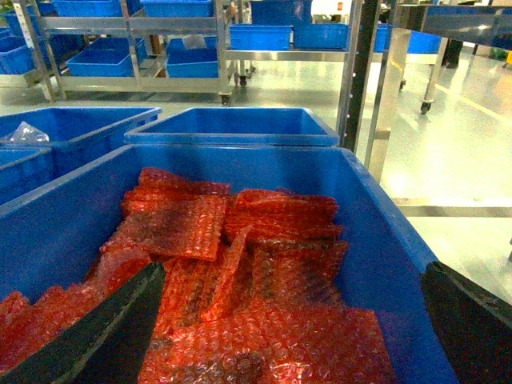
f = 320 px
### Along the tool's pointing axis, how far past the tip is the big blue bin at (50, 227), in inches? Just the number.
7.2

### lateral offset of the big blue bin at (50, 227) from the gripper fingers, in inches?
8.7 to the left

